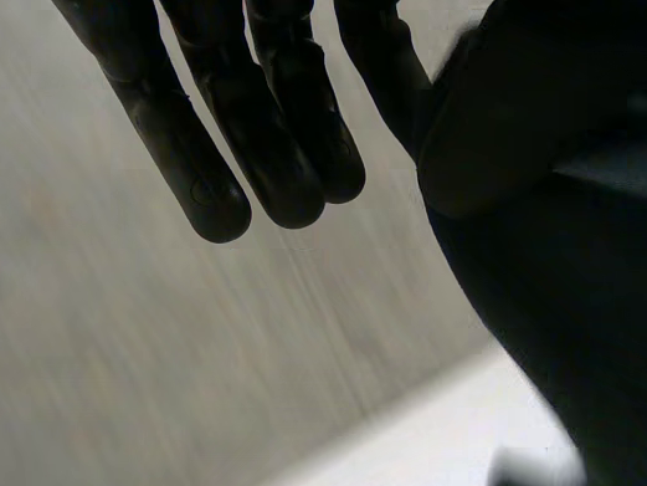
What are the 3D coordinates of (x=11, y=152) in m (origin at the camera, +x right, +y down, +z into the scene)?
(-0.347, -0.102, 0.558)

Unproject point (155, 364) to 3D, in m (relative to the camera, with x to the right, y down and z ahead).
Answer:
(-0.196, 0.143, 0.585)

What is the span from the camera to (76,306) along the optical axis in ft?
1.857

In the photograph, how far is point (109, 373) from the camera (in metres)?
0.571

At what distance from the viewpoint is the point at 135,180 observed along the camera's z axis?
0.592m

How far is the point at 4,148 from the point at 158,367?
0.984 feet

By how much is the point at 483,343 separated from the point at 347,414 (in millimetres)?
227

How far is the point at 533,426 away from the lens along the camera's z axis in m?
0.469

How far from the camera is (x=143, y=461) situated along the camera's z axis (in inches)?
22.66

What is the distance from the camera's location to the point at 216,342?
60.5 cm

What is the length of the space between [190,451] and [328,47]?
21.63 inches

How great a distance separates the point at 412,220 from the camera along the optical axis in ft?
2.257

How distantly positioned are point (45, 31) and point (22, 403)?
0.420 m

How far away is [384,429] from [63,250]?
440mm

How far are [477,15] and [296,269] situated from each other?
1.606 ft

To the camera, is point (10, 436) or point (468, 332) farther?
point (468, 332)

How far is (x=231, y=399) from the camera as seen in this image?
60.6 centimetres

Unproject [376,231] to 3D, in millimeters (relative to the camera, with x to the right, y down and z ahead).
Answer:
(74, -16, 672)

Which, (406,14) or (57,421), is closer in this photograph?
(57,421)

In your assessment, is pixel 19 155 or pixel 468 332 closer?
pixel 19 155

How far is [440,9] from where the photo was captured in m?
0.723
